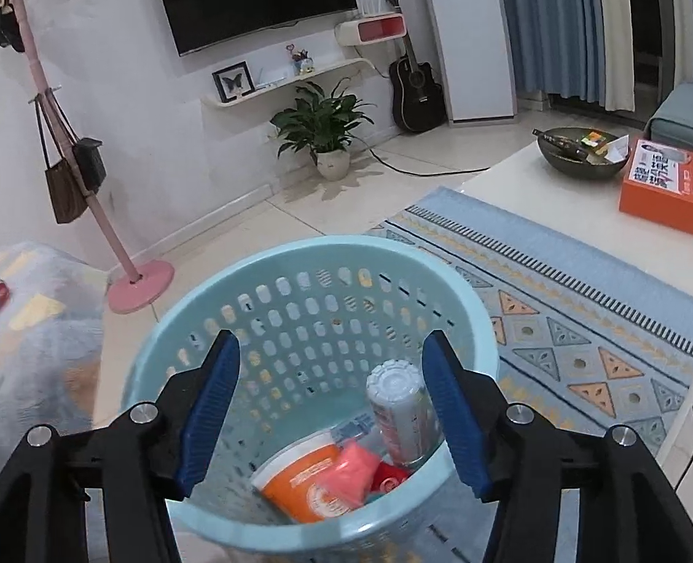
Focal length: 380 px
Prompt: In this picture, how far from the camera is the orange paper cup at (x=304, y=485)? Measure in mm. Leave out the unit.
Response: 329

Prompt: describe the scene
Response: It's a bright living room with a patterned blue rug, a potted plant and a guitar by the wall, and a wall-mounted screen. A light blue perforated basket with a few items in it is in front of the gripper. A dark bowl and an orange box sit on a white surface to the right, and bags hang from a pink stand on the left.

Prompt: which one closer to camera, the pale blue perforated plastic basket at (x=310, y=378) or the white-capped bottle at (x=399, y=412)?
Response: white-capped bottle

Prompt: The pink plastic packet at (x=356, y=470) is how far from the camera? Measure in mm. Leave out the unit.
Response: 341

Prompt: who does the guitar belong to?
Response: Can't tell from a photo.

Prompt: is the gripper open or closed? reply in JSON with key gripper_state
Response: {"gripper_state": "open"}

